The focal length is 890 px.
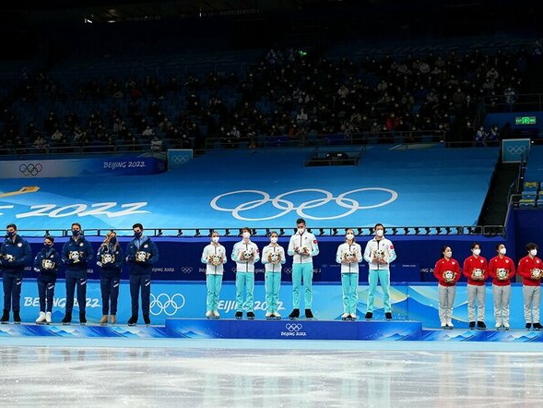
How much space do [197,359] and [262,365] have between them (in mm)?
1337

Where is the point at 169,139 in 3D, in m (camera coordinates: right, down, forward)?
(-4.27, -2.67, 37.13)

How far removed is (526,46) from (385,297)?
80.9 feet

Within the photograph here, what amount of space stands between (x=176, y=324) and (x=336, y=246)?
679 centimetres

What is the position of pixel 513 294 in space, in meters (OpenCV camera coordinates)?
(5.29, 1.97, 19.46)

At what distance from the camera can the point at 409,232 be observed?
1015 inches

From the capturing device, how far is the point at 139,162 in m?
35.0

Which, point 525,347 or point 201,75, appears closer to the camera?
point 525,347

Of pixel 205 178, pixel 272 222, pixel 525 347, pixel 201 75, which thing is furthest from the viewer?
pixel 201 75

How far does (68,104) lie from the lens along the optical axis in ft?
139

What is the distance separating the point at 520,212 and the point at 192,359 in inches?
593

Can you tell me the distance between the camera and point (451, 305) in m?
19.1

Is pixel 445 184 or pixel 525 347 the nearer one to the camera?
pixel 525 347

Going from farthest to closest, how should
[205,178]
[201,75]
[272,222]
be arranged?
[201,75] > [205,178] > [272,222]

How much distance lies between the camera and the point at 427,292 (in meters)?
19.6

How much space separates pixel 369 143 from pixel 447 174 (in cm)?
565

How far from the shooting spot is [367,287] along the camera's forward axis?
20.0 m

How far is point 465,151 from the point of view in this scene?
32239 millimetres

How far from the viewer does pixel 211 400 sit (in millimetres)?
9735

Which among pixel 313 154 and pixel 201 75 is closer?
pixel 313 154

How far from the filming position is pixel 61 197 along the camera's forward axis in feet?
107

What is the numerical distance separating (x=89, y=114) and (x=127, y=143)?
4.53 m

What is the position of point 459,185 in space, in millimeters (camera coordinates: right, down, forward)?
(6176, -621, 29194)
